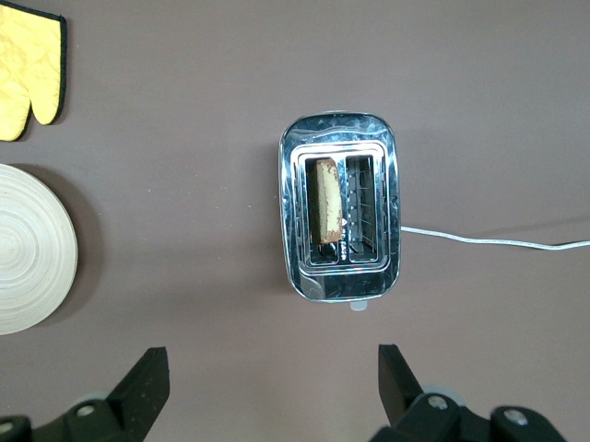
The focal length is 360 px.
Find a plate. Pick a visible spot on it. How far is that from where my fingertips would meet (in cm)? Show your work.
Where the fingertips would meet: at (273, 352), depth ≈ 16.4 cm
Plate: at (38, 235), depth ≈ 62.6 cm
Ahead = object depth - fingertip depth = 62.6 - 16.4 = 46.2 cm
Right of the fingertips ≈ -44.8 cm
Down from the fingertips ≈ -3.7 cm
Total distance = √(ahead² + right² + down²) = √(46.2² + (-44.8)² + (-3.7)²) = 64.5 cm
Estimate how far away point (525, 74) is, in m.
0.618
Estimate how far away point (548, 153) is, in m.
0.632
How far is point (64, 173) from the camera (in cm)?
63.6
